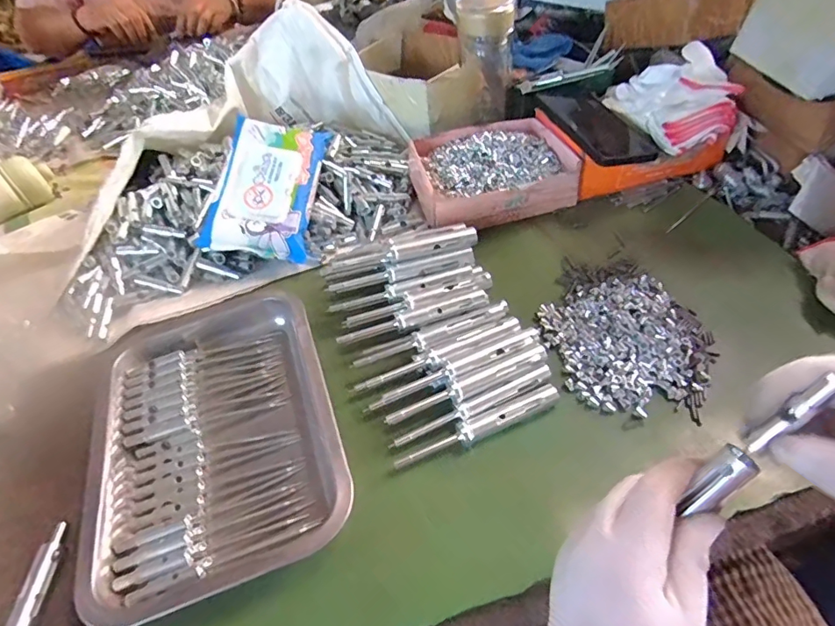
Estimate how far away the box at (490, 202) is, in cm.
58.1
